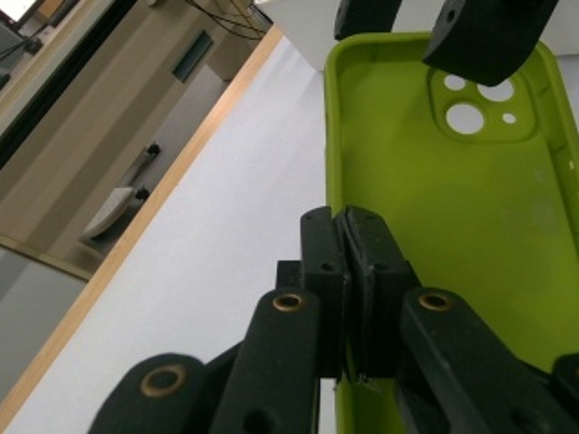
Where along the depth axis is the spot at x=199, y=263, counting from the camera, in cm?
36.5 cm.
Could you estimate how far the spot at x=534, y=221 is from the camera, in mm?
99 mm.
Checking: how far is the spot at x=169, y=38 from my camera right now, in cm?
143.0 cm.
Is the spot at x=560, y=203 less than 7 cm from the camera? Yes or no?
No.
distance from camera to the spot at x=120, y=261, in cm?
50.3 cm.
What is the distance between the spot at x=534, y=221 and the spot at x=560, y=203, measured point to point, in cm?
0.9 cm.
